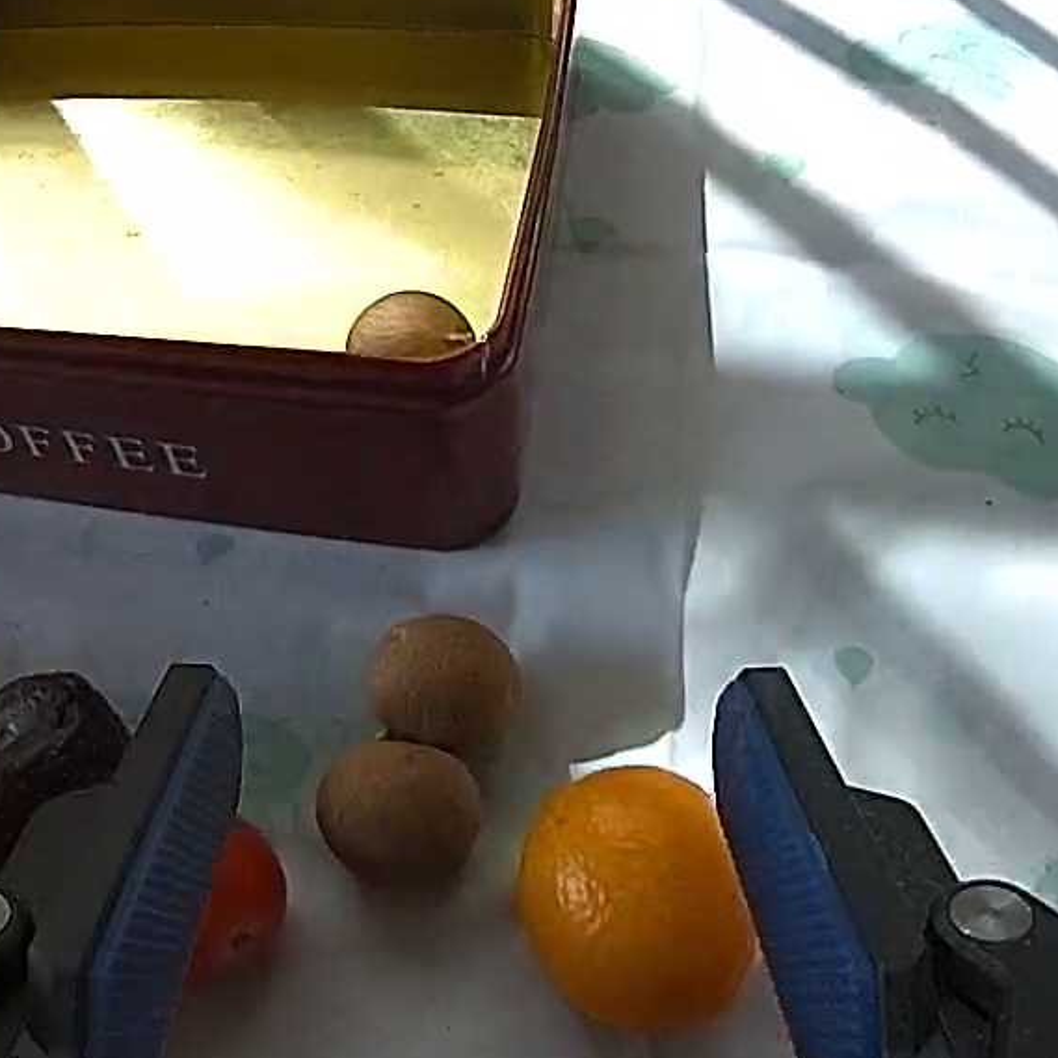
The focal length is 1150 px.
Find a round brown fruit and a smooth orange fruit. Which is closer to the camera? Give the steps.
Round brown fruit: pixel (391, 804), depth ≈ 16.5 cm
Smooth orange fruit: pixel (629, 904), depth ≈ 14.4 cm
Depths: 14.4 < 16.5
Closer: smooth orange fruit
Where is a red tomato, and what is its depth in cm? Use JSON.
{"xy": [248, 887], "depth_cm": 15.4}
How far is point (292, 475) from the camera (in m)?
0.20
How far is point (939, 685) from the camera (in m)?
0.19
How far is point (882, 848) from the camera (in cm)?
8.4
